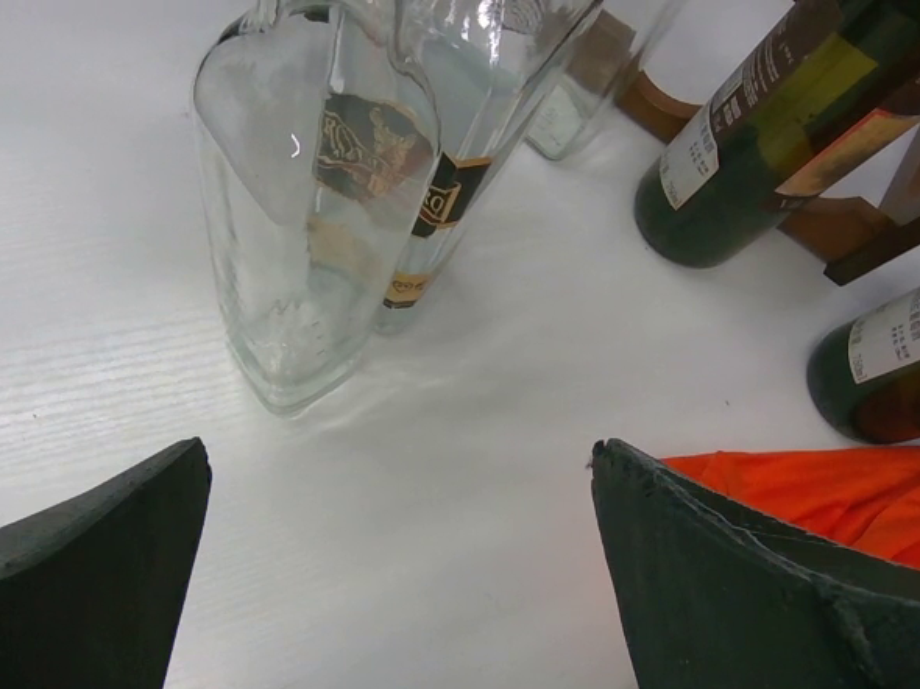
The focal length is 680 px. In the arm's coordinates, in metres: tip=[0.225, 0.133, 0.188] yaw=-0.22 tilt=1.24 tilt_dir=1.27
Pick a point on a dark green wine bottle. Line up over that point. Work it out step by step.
Dark green wine bottle: at (861, 63)
Spot straight below the gripper: (318, 538)
Error right in the picture ≈ 0.192 m
Error up in the picture ≈ 0.170 m
Picture right, in the arm's axes = (cos(yaw), sin(yaw)) = (cos(-0.22), sin(-0.22)) = (0.976, -0.218)
Picture up, in the arm's axes = (-sin(yaw), cos(yaw)) = (0.218, 0.976)
Move = error right · picture right + error up · picture up = 0.192 · (0.976, -0.218) + 0.170 · (0.218, 0.976) = (0.224, 0.124) m
New position = tip + move = (0.225, 0.133) + (0.224, 0.124) = (0.449, 0.257) m
Distance to move = √(0.224² + 0.124²) = 0.256 m
Already lined up (within 0.02 m)? 0.256 ≥ 0.02, so no
